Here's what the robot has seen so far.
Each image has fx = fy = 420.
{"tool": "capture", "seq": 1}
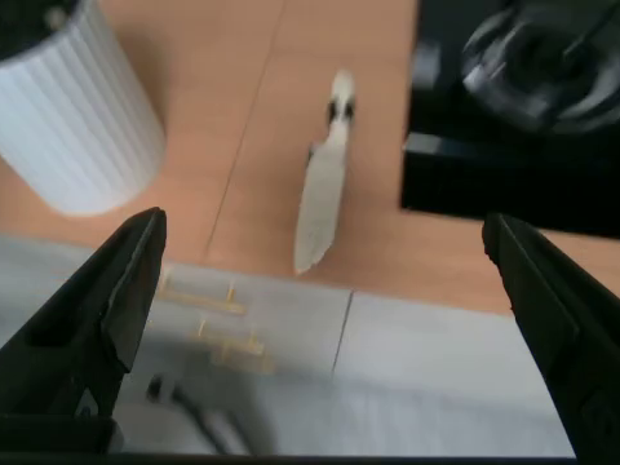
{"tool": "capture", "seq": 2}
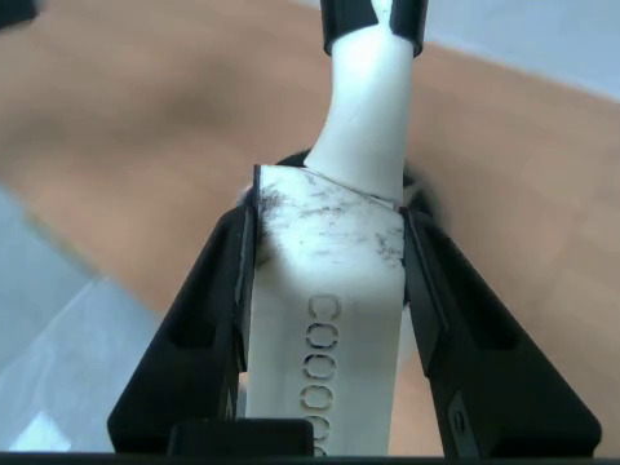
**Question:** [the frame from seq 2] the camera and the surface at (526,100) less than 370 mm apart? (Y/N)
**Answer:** N

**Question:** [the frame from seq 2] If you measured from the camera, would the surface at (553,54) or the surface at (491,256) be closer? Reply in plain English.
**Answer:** The closer one is the surface at (491,256).

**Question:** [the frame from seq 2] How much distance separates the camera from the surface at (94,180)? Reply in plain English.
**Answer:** Approximately 606 mm.

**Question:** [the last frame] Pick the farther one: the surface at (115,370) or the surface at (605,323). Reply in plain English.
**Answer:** It's the surface at (115,370).

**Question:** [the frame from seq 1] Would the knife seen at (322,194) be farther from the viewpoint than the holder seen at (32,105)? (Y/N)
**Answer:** Y

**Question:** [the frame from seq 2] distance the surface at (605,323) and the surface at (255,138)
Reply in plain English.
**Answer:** I'd say 489 mm.

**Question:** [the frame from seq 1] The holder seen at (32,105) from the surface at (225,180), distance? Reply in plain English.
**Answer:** Around 210 mm, point to point.

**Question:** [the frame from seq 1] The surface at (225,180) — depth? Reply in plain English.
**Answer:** 483 mm, roughly.

